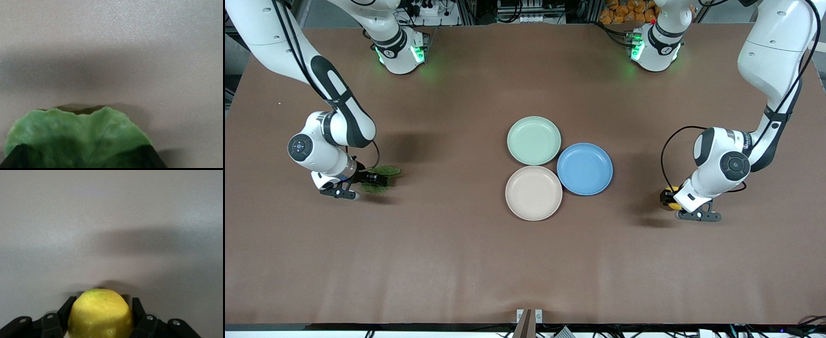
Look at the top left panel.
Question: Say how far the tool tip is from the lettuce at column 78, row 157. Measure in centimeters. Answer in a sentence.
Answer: The distance from the fingertips to the lettuce at column 78, row 157 is 2.8 centimeters.

